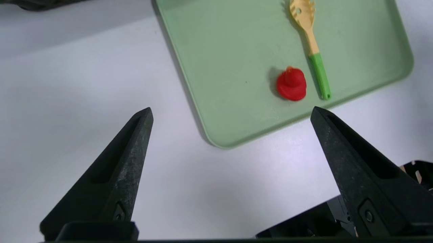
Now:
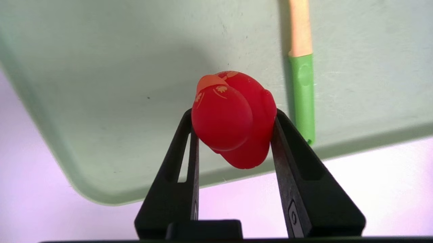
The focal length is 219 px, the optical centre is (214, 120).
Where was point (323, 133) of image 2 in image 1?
[334, 93]
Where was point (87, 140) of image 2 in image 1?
[213, 109]
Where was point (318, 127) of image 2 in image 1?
[330, 90]
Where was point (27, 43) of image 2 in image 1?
[189, 59]
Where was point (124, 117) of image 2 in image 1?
[234, 94]
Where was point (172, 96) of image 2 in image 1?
[258, 80]
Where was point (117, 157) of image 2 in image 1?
[229, 119]
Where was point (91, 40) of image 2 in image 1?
[219, 56]
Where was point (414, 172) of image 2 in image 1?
[386, 112]
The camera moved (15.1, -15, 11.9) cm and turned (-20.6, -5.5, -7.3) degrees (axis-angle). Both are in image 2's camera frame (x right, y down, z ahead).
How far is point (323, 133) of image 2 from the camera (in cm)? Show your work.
Same point in image 1: (334, 93)
Lens distortion: small
Without the rotation = (334, 93) rotated by (20.6, 5.5, 7.3) degrees = (387, 22)
Parallax in y = 22 − 133 = -111 px
Pixels from centre = 22 − 120 = -98 px
Depth = (focal length × move down − pixels from centre × move ahead) / parallax = (219 × (-15) − (-98) × 11.9) / (-111) = (-3285 − (-1166.2)) / (-111) = -2118.8 / (-111) = 19.1 cm
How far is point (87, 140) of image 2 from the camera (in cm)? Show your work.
Same point in image 1: (213, 109)
Lens distortion: small
Without the rotation = (213, 109) rotated by (20.6, 5.5, 7.3) degrees = (242, 26)
Parallax in x = 242 − 87 = 155 px
Pixels from centre = 242 − 214 = 28 px
Depth = (focal length × move right − pixels from centre × move ahead) / parallax = (219 × 15.1 − 28 × 11.9) / 155 = (3306.9 − 333.2) / 155 = 2973.7 / 155 = 19.2 cm
